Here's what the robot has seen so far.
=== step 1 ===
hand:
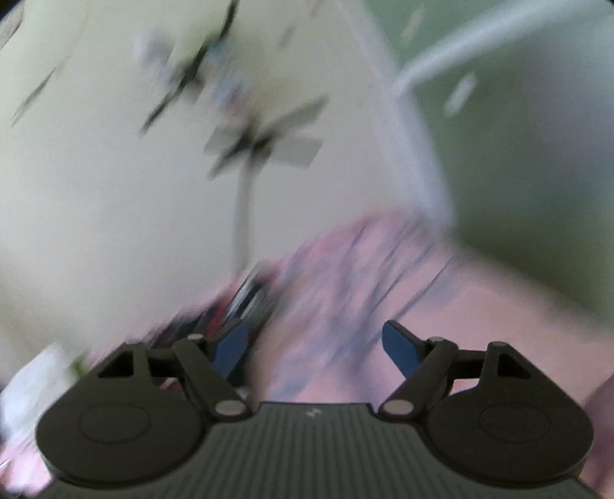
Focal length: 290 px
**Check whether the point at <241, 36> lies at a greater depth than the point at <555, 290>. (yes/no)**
Yes

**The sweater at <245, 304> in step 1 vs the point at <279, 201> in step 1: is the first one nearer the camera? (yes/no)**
Yes

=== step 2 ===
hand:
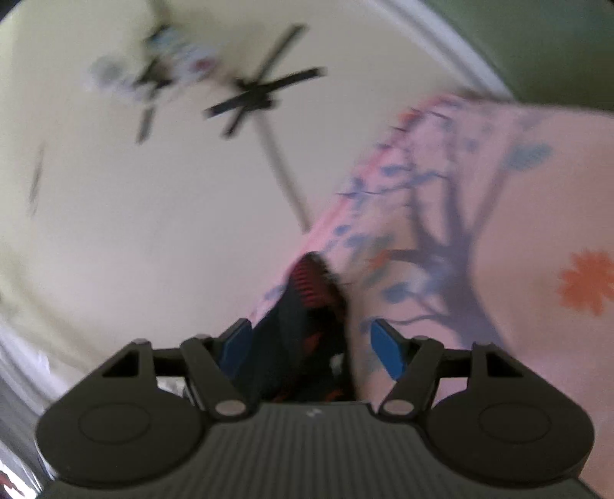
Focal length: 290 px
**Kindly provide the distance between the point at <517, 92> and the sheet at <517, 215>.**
About 30.4cm

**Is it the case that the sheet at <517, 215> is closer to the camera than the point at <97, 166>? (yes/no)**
Yes

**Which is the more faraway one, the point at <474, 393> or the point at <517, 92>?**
The point at <517, 92>

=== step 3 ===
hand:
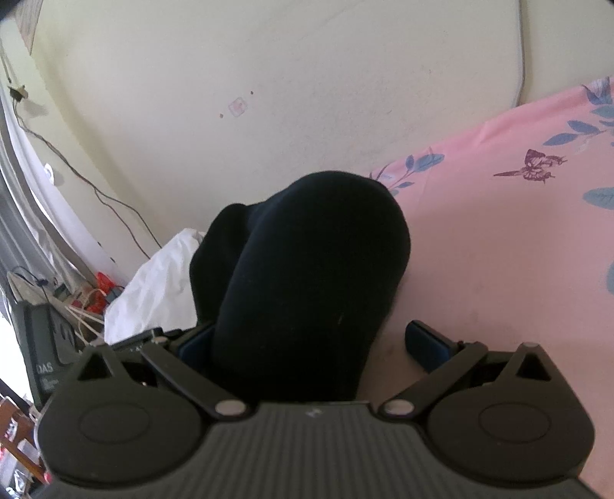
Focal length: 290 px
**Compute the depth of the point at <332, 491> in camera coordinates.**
About 3.4cm

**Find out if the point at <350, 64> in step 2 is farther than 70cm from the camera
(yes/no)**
No

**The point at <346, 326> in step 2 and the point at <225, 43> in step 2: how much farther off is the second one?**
About 12.6cm

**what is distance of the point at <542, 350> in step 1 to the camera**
About 17.0cm

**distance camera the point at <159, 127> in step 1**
About 47.8cm

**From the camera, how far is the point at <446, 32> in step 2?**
About 28.4cm

